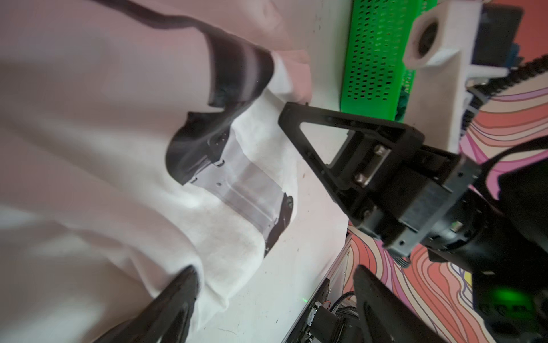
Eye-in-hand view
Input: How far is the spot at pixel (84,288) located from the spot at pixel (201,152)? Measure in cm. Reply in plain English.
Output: About 10.1 cm.
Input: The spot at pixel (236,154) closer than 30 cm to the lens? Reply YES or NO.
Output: YES
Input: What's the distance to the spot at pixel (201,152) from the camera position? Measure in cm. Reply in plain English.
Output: The spot at pixel (201,152) sits about 12.4 cm away.
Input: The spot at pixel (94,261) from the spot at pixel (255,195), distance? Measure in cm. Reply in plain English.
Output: Approximately 11.0 cm.
